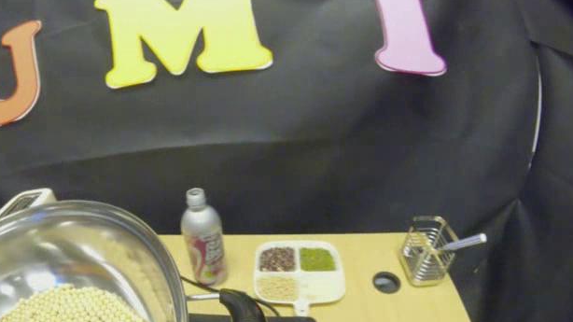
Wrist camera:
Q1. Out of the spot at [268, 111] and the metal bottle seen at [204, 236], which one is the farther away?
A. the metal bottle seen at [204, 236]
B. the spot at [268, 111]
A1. B

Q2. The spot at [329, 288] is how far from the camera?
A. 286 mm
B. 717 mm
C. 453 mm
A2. C

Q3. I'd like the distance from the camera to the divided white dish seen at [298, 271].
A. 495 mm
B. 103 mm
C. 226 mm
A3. A

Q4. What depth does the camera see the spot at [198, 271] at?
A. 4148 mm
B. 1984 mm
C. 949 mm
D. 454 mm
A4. D

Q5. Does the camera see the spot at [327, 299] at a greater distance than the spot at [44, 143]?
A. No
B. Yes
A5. A

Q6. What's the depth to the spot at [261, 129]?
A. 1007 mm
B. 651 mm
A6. B

